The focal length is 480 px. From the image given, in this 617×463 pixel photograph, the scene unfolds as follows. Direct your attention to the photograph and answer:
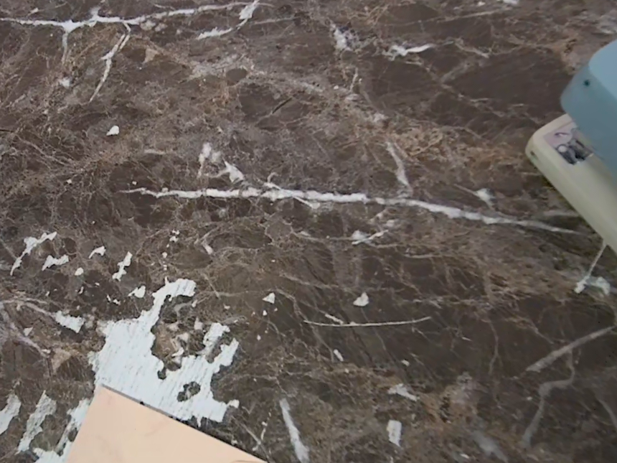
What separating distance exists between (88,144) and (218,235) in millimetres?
142

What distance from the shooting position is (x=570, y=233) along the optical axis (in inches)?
11.44

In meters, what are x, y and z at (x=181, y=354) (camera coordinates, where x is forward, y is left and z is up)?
(0.275, 0.077, -0.069)

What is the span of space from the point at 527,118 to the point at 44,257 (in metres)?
0.323

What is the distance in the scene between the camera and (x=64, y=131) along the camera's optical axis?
1.229ft

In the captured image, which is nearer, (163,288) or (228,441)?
(228,441)

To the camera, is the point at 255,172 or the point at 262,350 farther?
the point at 255,172

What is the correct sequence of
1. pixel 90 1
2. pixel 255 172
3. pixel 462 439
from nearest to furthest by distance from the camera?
pixel 462 439 → pixel 255 172 → pixel 90 1

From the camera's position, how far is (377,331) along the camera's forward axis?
273 mm

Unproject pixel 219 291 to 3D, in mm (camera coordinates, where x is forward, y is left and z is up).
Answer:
(293, 56, -35)

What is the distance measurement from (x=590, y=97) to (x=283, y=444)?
0.210 m

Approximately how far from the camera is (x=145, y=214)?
0.326m

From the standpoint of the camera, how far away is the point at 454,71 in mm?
353

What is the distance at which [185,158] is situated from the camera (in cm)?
34.5

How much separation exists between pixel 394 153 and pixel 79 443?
0.832 feet

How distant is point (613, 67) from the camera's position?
256 mm

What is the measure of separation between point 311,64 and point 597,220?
0.200 m

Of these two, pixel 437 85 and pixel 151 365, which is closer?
pixel 151 365

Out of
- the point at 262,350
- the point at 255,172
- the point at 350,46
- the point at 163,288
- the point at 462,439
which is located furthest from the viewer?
the point at 350,46

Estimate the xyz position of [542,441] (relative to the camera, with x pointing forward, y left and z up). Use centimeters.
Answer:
(24.2, -10.4, -9.2)

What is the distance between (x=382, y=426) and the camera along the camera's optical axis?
24.9 centimetres

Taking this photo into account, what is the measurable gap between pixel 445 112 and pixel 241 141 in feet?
0.428

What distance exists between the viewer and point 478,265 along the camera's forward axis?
0.940 feet
